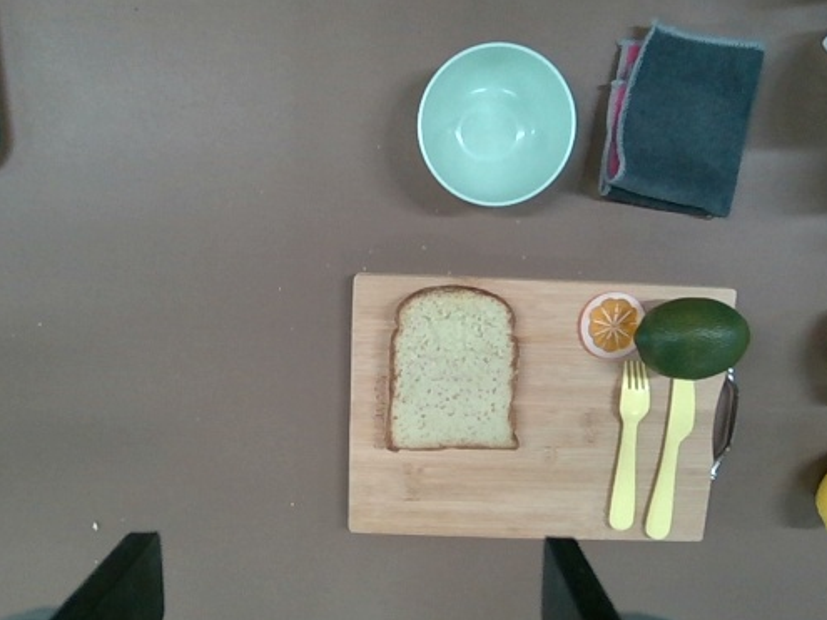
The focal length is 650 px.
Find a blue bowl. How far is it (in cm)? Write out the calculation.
Location: (495, 122)
Edges: (497, 42), (497, 206)
Size in the image = 206 - 42 = 164 px
Real size ≈ 12.1 cm
Distance from the camera = focal length × real size / size in the image = 650 × 12.1 / 164 = 48.0 cm
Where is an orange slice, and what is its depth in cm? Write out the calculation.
Location: (610, 318)
Edges: (600, 357), (618, 292)
Size in the image = √((618 - 600)² + (357 - 292)²) = 67 px
Real size ≈ 5.7 cm
Distance from the camera = focal length × real size / size in the image = 650 × 5.7 / 67 = 55.3 cm
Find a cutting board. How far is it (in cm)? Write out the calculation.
Location: (543, 488)
Edges: (535, 537), (544, 281)
Size in the image = √((544 - 535)² + (537 - 281)²) = 256 px
Real size ≈ 23.6 cm
Distance from the camera = focal length × real size / size in the image = 650 × 23.6 / 256 = 59.9 cm
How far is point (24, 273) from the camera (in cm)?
56.4
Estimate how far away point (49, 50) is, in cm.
52.9
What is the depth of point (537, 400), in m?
0.569
